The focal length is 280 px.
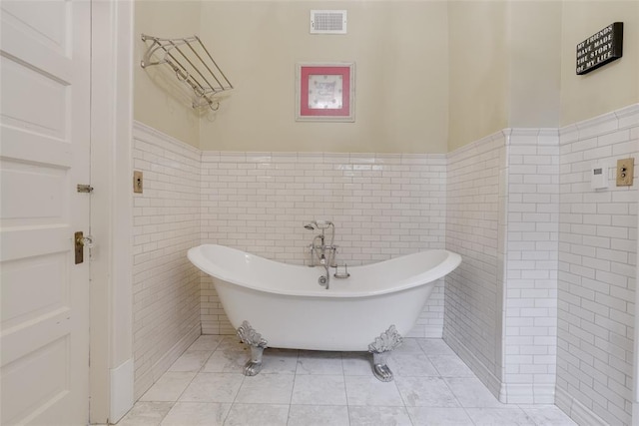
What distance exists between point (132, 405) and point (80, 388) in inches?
11.2

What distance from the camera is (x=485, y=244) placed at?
68.6 inches

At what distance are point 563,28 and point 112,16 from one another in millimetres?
2290

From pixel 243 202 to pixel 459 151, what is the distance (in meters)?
1.75

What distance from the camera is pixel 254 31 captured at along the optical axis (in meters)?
2.34

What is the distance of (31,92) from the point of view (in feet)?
3.52

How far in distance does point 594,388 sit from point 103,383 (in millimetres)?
2324

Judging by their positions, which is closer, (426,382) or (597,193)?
(597,193)

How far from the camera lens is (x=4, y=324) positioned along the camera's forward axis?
993 millimetres

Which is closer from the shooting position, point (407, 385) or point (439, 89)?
point (407, 385)

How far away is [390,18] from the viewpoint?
7.63 feet

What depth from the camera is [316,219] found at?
236 centimetres

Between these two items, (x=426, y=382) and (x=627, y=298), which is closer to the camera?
(x=627, y=298)

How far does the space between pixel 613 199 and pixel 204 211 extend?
8.26ft

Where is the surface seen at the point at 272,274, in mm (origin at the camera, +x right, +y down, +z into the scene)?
(-377, 492, 2242)

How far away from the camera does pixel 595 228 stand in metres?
1.32

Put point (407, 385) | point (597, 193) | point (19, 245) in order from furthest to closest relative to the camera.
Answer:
point (407, 385), point (597, 193), point (19, 245)

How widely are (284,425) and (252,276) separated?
3.49 feet

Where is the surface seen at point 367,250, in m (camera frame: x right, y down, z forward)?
(0.40, 0.32, 2.36)

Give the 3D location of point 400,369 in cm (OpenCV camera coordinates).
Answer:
(54, 103, 186)

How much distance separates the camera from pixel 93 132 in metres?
1.33

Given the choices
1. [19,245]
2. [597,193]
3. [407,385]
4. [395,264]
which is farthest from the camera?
[395,264]

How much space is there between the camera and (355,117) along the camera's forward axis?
2.36m
